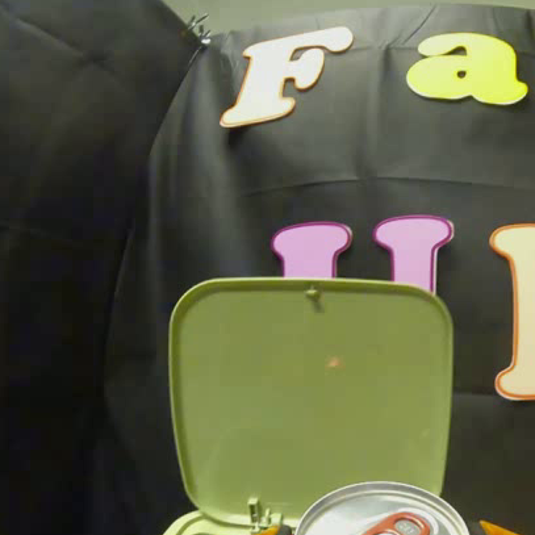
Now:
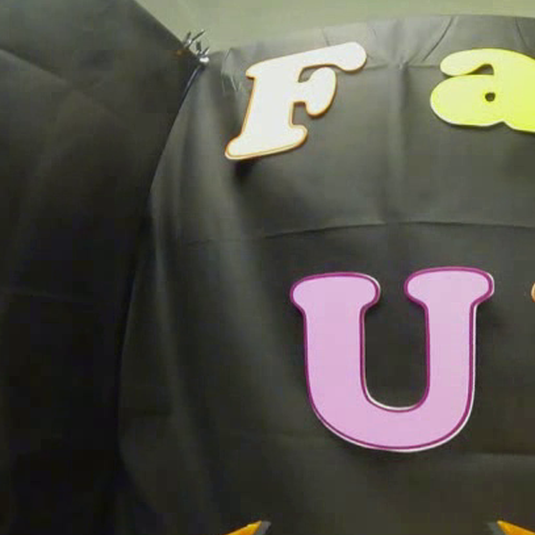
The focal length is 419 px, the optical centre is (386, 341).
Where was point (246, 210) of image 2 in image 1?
[235, 171]
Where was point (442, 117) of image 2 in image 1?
[416, 91]
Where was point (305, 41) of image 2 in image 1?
[298, 25]
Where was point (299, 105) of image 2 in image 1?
[288, 81]
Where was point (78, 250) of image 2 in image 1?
[82, 200]
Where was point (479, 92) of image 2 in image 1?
[451, 70]
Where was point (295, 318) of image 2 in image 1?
[274, 263]
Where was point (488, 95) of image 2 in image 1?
[460, 72]
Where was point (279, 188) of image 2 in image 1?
[266, 151]
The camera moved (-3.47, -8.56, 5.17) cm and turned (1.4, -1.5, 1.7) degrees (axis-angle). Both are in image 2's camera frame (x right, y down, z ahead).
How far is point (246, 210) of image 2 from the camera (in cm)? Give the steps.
Same point in image 1: (235, 171)
Lens distortion: too large to triangulate
Estimated depth ≈ 66.5 cm
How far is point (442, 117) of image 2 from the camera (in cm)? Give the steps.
Same point in image 1: (416, 91)
Lens distortion: too large to triangulate
Estimated depth ≈ 60.7 cm
